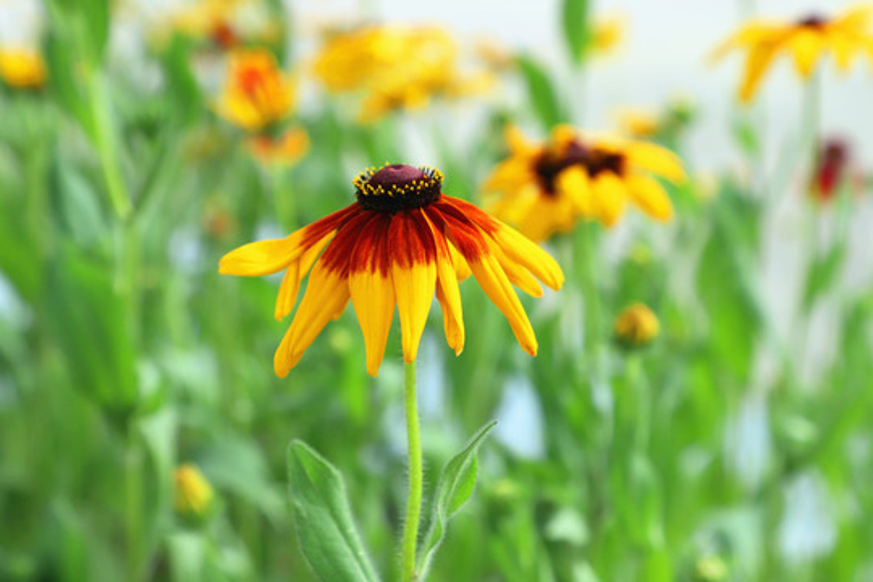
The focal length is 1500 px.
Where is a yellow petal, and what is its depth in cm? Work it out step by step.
Location: (413, 275)
Edge pixels: (413, 210), (414, 359)
Apparent size = √((414 − 413)² + (359 − 210)²) = 149 px
Physical size ≈ 3.2 cm
Distance = focal length × physical size / apparent size = 1500 × 3.2 / 149 = 32.2 cm
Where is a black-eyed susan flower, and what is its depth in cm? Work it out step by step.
Location: (395, 265)
Edge pixels: (220, 272), (547, 256)
Apparent size = √((547 − 220)² + (272 − 256)²) = 327 px
Physical size ≈ 7.2 cm
Distance = focal length × physical size / apparent size = 1500 × 7.2 / 327 = 33.0 cm
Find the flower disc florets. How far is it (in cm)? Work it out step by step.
Location: (398, 188)
Edge pixels: (354, 193), (442, 183)
Apparent size = √((442 − 354)² + (193 − 183)²) = 89 px
Physical size ≈ 2.0 cm
Distance = focal length × physical size / apparent size = 1500 × 2.0 / 89 = 33.7 cm
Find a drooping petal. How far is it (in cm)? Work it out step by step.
Location: (372, 290)
Edge pixels: (372, 220), (374, 375)
Apparent size = √((374 − 372)² + (375 − 220)²) = 155 px
Physical size ≈ 3.4 cm
Distance = focal length × physical size / apparent size = 1500 × 3.4 / 155 = 32.9 cm
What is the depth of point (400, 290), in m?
0.319
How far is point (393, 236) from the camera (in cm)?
32.6
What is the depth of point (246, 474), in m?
0.597
